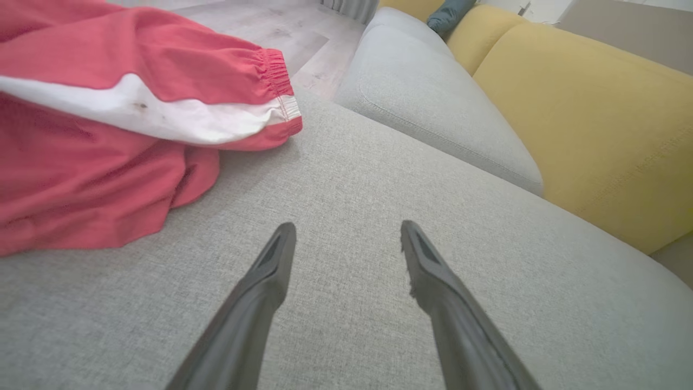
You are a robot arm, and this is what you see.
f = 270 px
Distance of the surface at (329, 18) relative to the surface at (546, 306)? around 312.7 centimetres
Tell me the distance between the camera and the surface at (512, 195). around 39.2 centimetres
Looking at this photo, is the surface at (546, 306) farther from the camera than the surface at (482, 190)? no
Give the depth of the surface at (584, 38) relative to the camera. around 86.2 centimetres
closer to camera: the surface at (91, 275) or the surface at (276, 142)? the surface at (91, 275)
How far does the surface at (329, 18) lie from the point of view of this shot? around 262.6 centimetres
